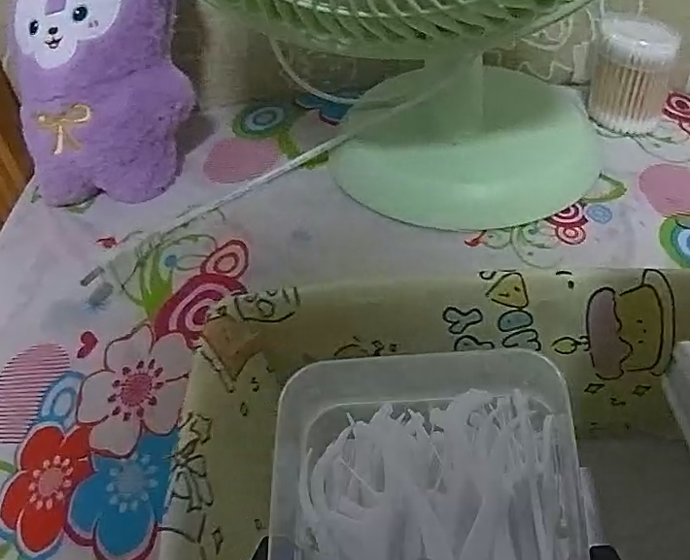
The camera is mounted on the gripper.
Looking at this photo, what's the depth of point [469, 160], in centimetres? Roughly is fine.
Around 34 cm
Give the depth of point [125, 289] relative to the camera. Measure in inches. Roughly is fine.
Around 13 in
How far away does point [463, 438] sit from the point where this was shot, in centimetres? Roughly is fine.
Around 11 cm
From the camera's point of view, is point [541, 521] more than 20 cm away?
No
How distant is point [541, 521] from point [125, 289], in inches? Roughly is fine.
Around 12 in
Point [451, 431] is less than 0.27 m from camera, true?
Yes
